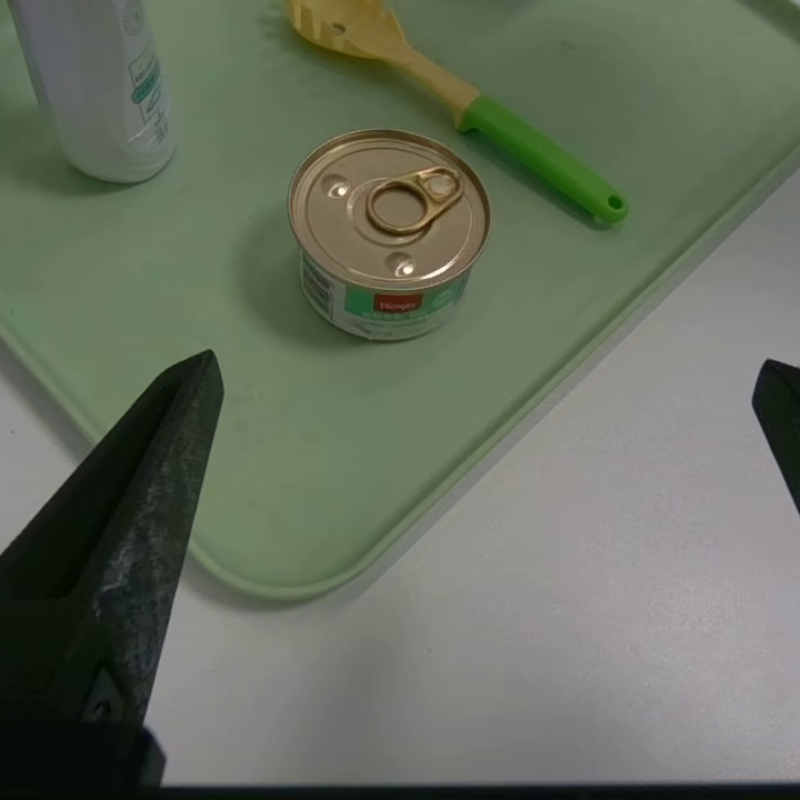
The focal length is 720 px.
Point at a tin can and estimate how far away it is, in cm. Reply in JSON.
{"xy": [390, 209], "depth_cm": 23.5}
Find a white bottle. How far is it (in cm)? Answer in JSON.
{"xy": [89, 42], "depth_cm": 21.3}
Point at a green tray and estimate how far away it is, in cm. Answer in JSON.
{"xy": [686, 90], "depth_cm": 33.2}
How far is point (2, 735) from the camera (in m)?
0.061
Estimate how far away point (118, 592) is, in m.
0.080
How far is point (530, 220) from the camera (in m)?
0.284
